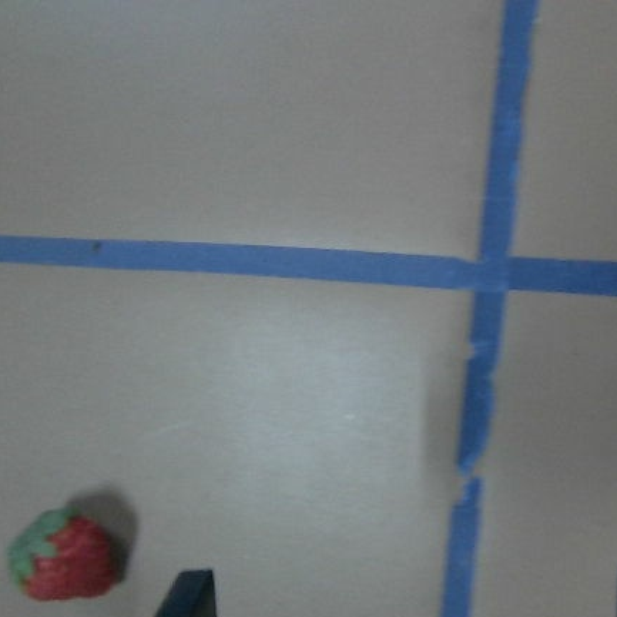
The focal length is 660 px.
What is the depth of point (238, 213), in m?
0.220
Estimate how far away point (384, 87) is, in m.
0.204
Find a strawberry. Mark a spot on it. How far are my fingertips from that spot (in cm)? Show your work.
Where the fingertips would meet: at (412, 582), depth: about 16.0 cm
Strawberry: at (61, 559), depth: about 23.2 cm
Ahead = object depth - fingertip depth = 23.2 - 16.0 = 7.2 cm
Right of the fingertips: about -11.8 cm
Down from the fingertips: about 1.8 cm
Straight-line distance = sqrt(ahead^2 + right^2 + down^2) = sqrt(7.2^2 + (-11.8)^2 + 1.8^2) = 13.9 cm
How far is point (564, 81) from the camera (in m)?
0.191
